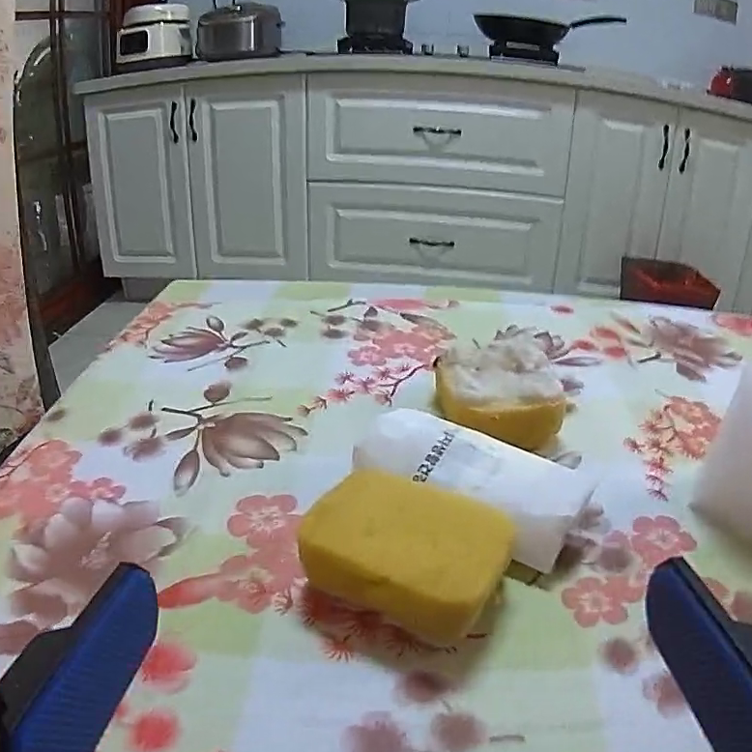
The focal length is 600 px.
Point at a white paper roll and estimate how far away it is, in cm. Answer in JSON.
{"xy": [478, 481], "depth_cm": 22.4}
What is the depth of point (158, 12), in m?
1.51
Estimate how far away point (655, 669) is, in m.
0.18
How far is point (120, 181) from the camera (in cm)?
166.0
